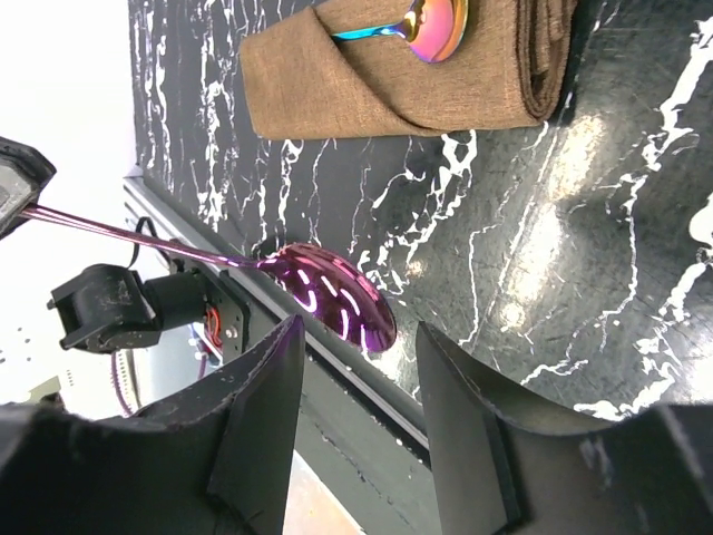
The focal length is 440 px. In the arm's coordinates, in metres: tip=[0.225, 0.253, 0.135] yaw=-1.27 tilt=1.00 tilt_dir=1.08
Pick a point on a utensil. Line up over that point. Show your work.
Utensil: at (330, 289)
Spot straight below the gripper: (355, 329)
Offset right in the image ~ -0.007 m
Offset up in the image ~ 0.015 m
Image right, in the arm's axes = (cos(yaw), sin(yaw)) = (cos(-1.27), sin(-1.27)) = (0.296, -0.955)
Image up, in the arm's axes = (-sin(yaw), cos(yaw)) = (0.955, 0.296)
Move = offset right * image right + offset up * image up = -0.007 * (0.296, -0.955) + 0.015 * (0.955, 0.296) = (0.012, 0.011) m
Goal = tip + move = (0.225, 0.253) + (0.012, 0.011) = (0.237, 0.264) m
Length of the move = sqrt(0.012**2 + 0.011**2) = 0.016 m
Lined up already (within 0.02 m)? 0.016 < 0.02, so yes
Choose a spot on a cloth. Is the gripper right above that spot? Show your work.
Cloth: at (313, 88)
Spot straight below the gripper: (355, 329)
Offset right in the image ~ -0.141 m
Offset up in the image ~ 0.106 m
Image right, in the arm's axes = (cos(yaw), sin(yaw)) = (cos(-1.27), sin(-1.27)) = (0.296, -0.955)
Image up, in the arm's axes = (-sin(yaw), cos(yaw)) = (0.955, 0.296)
Move = offset right * image right + offset up * image up = -0.141 * (0.296, -0.955) + 0.106 * (0.955, 0.296) = (0.059, 0.166) m
Goal = tip + move = (0.225, 0.253) + (0.059, 0.166) = (0.284, 0.419) m
Length of the move = sqrt(0.059**2 + 0.166**2) = 0.176 m
Lined up (within 0.02 m)? 0.176 >= 0.02, so no
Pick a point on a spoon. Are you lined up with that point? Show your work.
Spoon: at (431, 27)
Spot straight below the gripper: (355, 329)
Offset right in the image ~ -0.038 m (as if seen from straight overhead; perspective puts the point's pixel right of the landing spot)
Offset up in the image ~ 0.118 m
Image right, in the arm's axes = (cos(yaw), sin(yaw)) = (cos(-1.27), sin(-1.27)) = (0.296, -0.955)
Image up, in the arm's axes = (-sin(yaw), cos(yaw)) = (0.955, 0.296)
Move = offset right * image right + offset up * image up = -0.038 * (0.296, -0.955) + 0.118 * (0.955, 0.296) = (0.101, 0.071) m
Goal = tip + move = (0.225, 0.253) + (0.101, 0.071) = (0.326, 0.324) m
Length of the move = sqrt(0.101**2 + 0.071**2) = 0.123 m
Lined up (within 0.02 m)? 0.123 >= 0.02, so no
